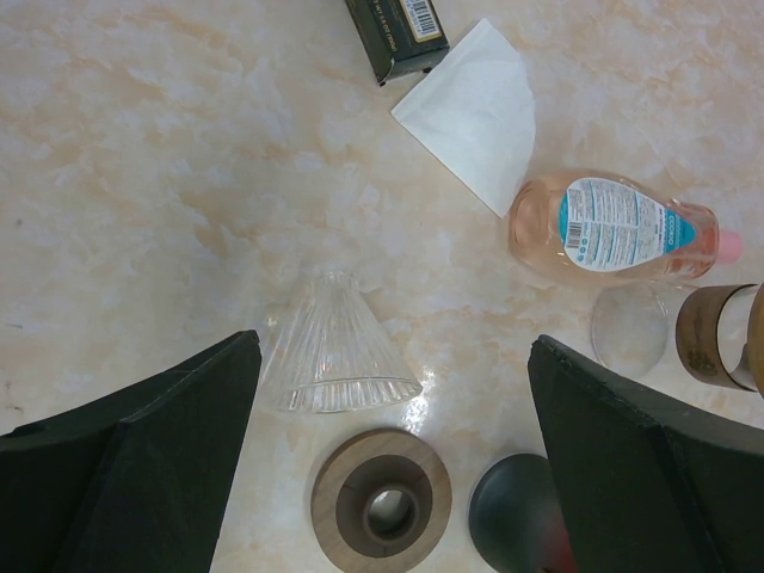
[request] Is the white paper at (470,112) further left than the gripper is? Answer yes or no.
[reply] no
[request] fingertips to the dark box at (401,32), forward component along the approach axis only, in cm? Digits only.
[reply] 24.5
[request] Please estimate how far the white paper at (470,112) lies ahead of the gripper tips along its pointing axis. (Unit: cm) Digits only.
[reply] 25.3
